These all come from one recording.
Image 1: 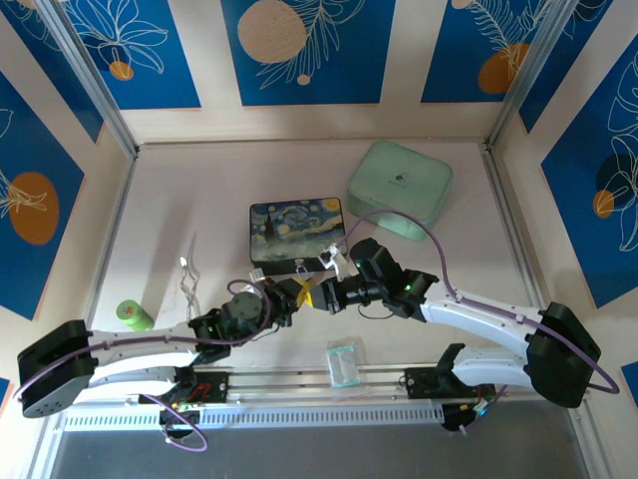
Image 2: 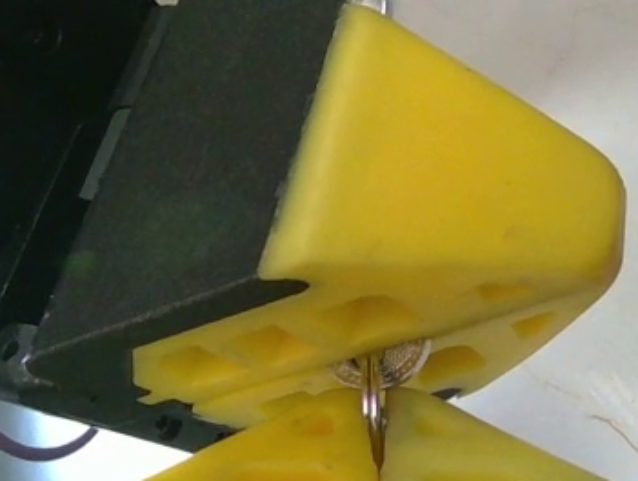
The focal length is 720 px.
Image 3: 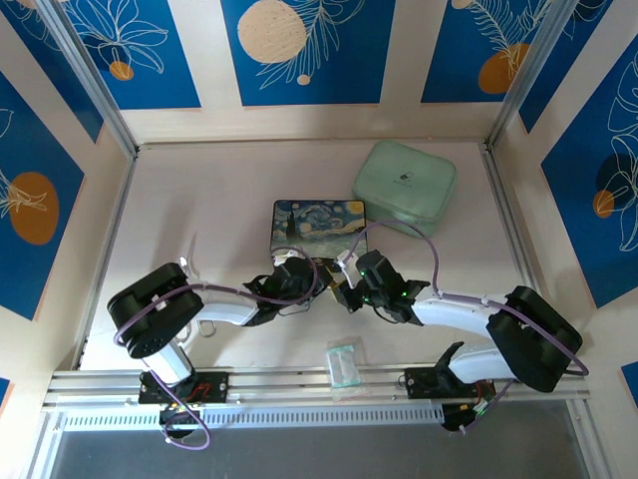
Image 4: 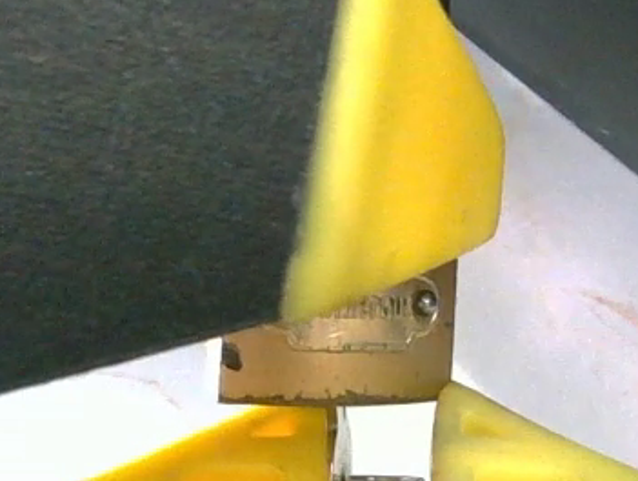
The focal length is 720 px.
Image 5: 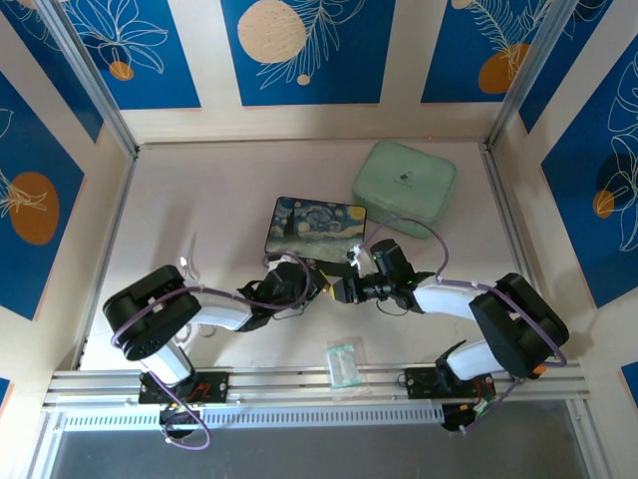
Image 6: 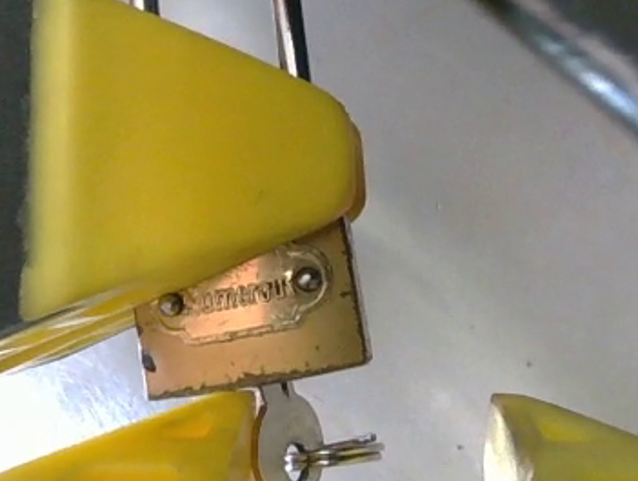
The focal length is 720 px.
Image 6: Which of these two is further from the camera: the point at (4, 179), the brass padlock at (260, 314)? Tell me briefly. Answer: The brass padlock at (260, 314) is the more distant one.
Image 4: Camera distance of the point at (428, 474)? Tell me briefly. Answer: Maybe 7.6cm.
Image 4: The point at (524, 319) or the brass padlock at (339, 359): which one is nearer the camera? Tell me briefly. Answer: The brass padlock at (339, 359), I think.
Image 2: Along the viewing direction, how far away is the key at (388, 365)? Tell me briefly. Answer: The key at (388, 365) sits about 9.2cm away.
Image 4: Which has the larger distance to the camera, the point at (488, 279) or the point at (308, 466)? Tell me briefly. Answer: The more distant is the point at (488, 279).
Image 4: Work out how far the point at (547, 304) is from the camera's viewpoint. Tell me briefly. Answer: Estimated at 13.2cm.
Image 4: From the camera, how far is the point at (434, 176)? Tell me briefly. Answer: About 6.4cm from the camera.
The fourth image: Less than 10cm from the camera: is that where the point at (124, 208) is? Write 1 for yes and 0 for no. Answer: 1
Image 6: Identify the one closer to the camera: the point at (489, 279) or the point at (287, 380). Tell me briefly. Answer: That would be the point at (287, 380).
